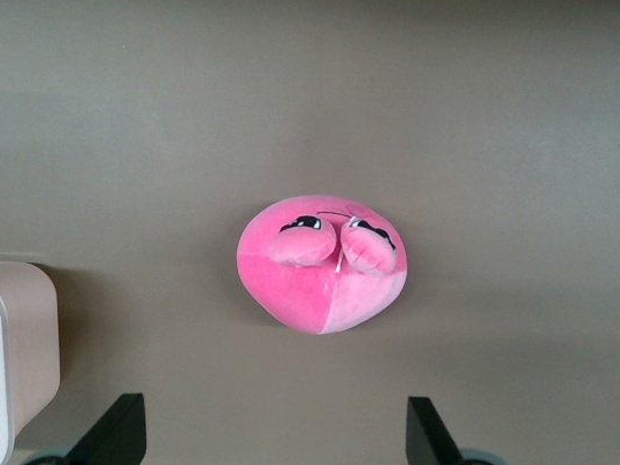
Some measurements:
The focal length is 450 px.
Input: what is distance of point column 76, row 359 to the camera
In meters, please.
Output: Approx. 0.577 m.
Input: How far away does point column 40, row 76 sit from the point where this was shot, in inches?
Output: Approx. 21.4 in.
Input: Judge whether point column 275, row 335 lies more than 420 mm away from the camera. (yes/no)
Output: Yes.
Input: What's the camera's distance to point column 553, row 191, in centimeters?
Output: Approx. 54.4 cm.
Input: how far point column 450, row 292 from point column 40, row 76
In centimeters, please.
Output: Approx. 57.1 cm.
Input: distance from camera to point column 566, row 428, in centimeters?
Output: Approx. 57.1 cm.
